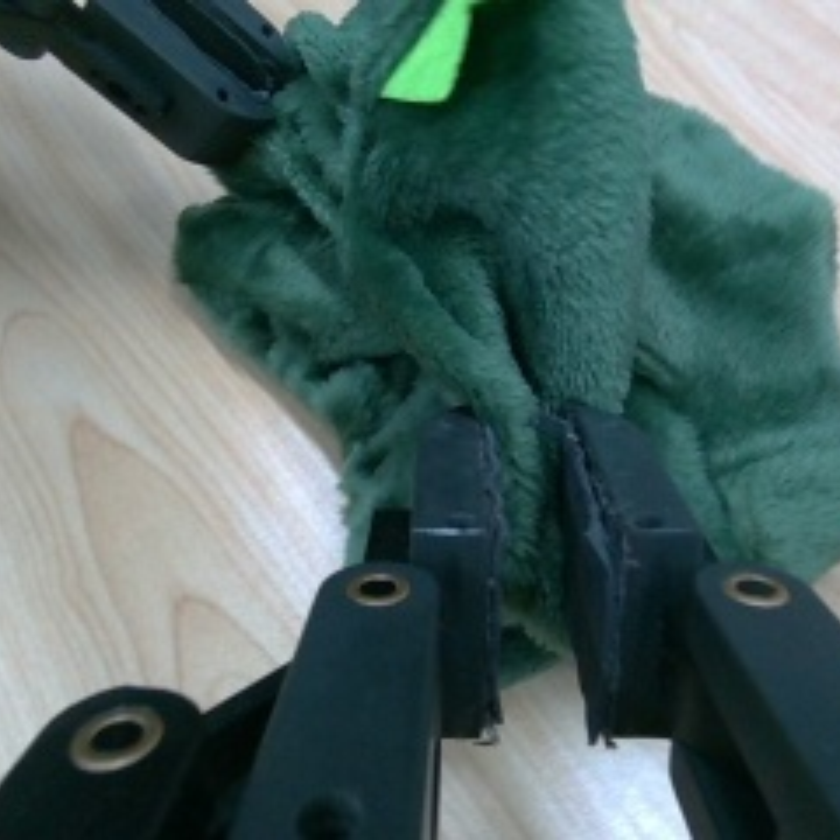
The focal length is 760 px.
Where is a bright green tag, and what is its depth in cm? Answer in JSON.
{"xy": [425, 78], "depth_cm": 10.5}
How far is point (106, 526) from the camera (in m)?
0.172
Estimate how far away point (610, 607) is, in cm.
7.7
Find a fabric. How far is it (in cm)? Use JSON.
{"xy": [523, 250], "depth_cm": 11.0}
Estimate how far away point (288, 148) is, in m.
0.164
